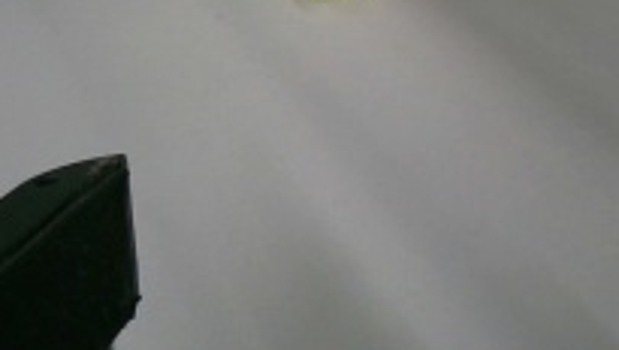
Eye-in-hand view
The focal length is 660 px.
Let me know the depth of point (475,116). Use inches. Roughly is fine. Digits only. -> 6
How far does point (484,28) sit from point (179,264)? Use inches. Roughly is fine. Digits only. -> 4
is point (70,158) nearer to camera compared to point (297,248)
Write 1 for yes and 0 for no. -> 0
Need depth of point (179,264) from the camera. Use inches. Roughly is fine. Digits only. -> 6
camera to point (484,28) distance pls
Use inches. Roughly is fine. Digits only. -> 7
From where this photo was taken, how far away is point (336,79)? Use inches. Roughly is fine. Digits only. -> 7
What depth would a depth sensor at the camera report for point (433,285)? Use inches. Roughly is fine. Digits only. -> 5
